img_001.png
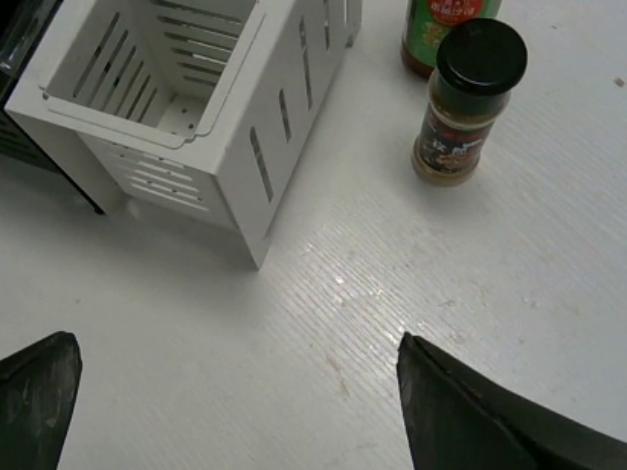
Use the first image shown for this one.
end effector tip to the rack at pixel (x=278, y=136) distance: 185 millimetres.
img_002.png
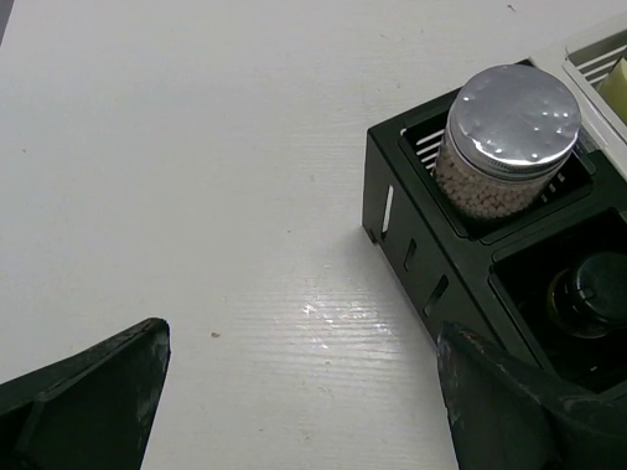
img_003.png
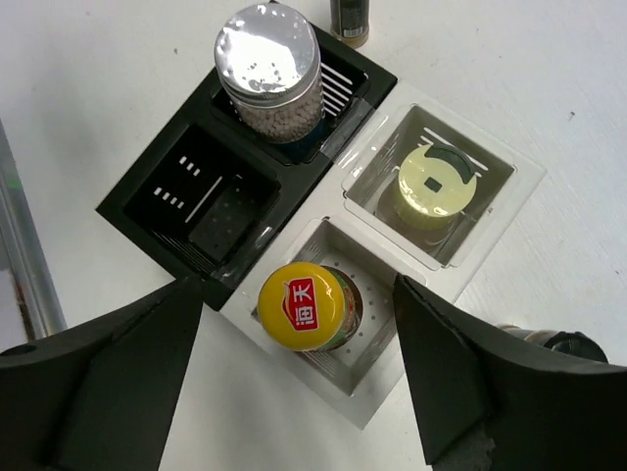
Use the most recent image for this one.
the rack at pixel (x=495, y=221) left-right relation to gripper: Right.
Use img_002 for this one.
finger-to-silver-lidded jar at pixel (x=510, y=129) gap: 141 millimetres.
